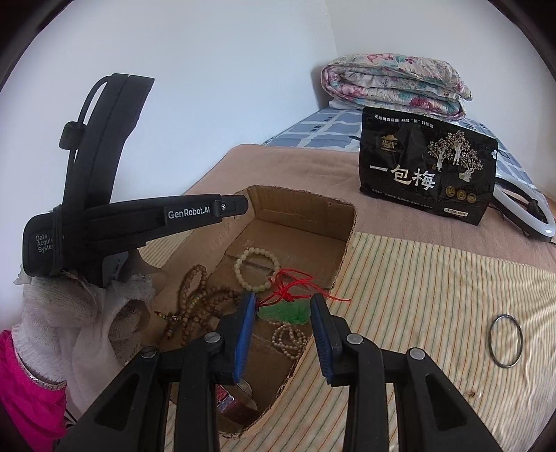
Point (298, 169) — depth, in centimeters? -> About 44.6 centimeters
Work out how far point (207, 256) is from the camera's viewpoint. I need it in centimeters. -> About 26.9 centimeters
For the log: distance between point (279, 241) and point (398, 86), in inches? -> About 37.8 inches
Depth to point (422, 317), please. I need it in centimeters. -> About 18.0 centimeters
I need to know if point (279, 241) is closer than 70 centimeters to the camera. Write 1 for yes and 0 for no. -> 1
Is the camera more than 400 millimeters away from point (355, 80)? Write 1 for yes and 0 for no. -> 1
